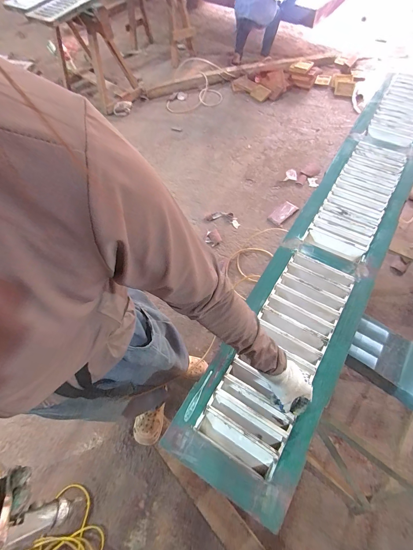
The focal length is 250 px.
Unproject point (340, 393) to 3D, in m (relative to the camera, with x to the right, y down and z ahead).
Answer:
(0.648, 0.571, 1.138)

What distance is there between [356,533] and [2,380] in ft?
4.37

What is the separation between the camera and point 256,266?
1.52 metres

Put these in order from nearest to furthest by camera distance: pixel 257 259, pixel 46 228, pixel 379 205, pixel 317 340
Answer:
pixel 46 228, pixel 317 340, pixel 379 205, pixel 257 259

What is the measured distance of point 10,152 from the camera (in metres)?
0.14

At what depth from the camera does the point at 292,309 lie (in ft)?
2.09

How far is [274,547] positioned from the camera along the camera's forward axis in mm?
892

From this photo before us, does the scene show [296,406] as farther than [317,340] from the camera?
No

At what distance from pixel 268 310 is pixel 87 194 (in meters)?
0.55

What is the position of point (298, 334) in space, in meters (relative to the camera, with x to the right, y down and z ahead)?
(0.232, 0.149, 0.604)

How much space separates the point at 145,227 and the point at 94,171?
59 mm

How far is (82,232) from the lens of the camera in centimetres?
18.9

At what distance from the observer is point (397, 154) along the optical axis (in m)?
0.89

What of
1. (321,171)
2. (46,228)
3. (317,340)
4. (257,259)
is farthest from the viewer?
(321,171)

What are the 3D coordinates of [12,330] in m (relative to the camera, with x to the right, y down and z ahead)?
(-0.150, 0.045, 0.205)

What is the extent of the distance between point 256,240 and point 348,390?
3.206 ft

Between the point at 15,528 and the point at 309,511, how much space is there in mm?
1132

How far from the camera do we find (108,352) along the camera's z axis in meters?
0.44

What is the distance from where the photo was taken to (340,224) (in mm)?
757

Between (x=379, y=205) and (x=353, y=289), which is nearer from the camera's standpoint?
(x=353, y=289)

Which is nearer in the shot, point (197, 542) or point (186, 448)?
point (186, 448)

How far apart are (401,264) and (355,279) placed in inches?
41.45

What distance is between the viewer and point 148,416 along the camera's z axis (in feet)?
3.47
